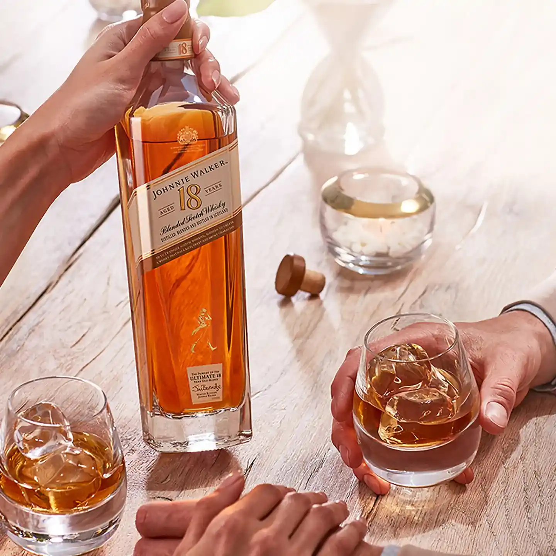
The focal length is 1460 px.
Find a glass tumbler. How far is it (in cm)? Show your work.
Location: (416, 401)
Edge pixels: (408, 314), (423, 485)
Size in pixels = sqrt((423 - 408)^2 + (485 - 314)^2) = 172 px
Real size: about 11.4 cm
Distance = focal length * real size / size in pixels = 1460 * 11.4 / 172 = 96.8 cm
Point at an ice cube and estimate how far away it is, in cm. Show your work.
Location: (66, 477)
Edge pixels: (25, 477), (101, 477)
Size in pixels = 101 - 25 = 76 px
Real size: about 4.9 cm
Distance = focal length * real size / size in pixels = 1460 * 4.9 / 76 = 94.1 cm
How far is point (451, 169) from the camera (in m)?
1.462
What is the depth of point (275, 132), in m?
1.518
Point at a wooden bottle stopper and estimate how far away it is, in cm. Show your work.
Location: (297, 277)
Edge pixels: (278, 271), (323, 286)
Size in pixels = sqrt((323 - 278)^2 + (286 - 271)^2) = 47 px
Real size: about 4.0 cm
Distance = focal length * real size / size in pixels = 1460 * 4.0 / 47 = 124.3 cm
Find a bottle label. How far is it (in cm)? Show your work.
Location: (185, 208)
Edge pixels: (133, 252), (239, 165)
Size in pixels = sqrt((239 - 133)^2 + (252 - 165)^2) = 137 px
Real size: about 9.1 cm
Distance = focal length * real size / size in pixels = 1460 * 9.1 / 137 = 97.0 cm
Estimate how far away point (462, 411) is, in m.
0.962
